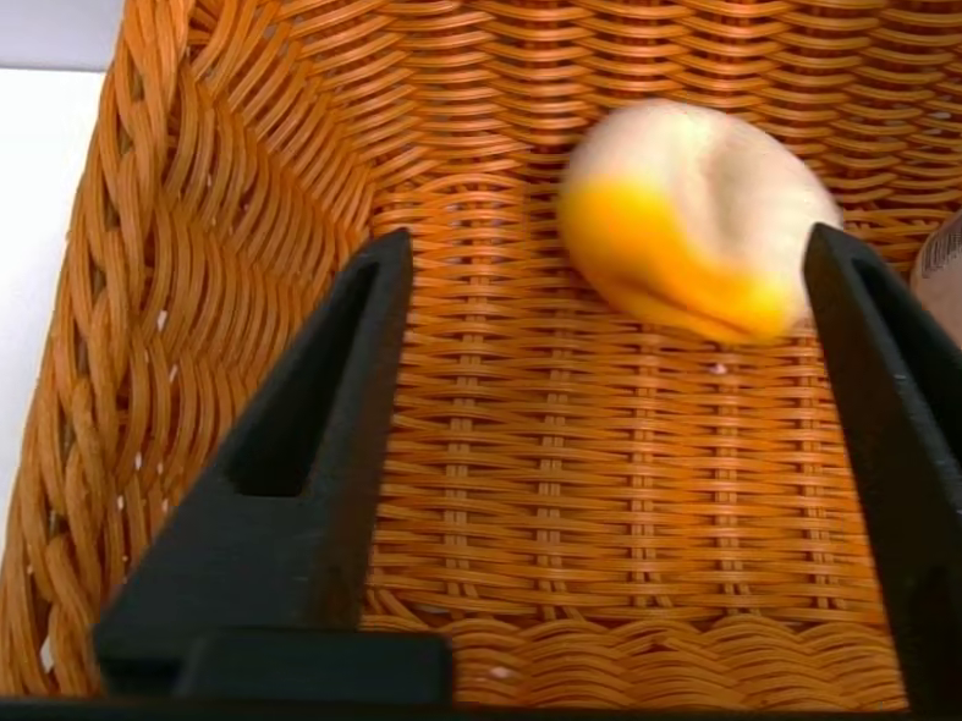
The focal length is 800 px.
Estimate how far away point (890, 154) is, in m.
0.229
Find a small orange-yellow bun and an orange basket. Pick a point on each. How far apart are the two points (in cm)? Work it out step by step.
Small orange-yellow bun: at (691, 199), depth ≈ 19.9 cm
Orange basket: at (397, 14), depth ≈ 19.0 cm
Offset in the image plane ≈ 8.4 cm
Depth offset = 19.9 - 19.0 = 0.9 cm
Straight-line distance = sqrt(offset in the image plane^2 + depth offset^2) = sqrt(8.4^2 + 0.9^2) = 8.4 cm
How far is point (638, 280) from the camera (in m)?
0.203
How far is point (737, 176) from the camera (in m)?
0.202
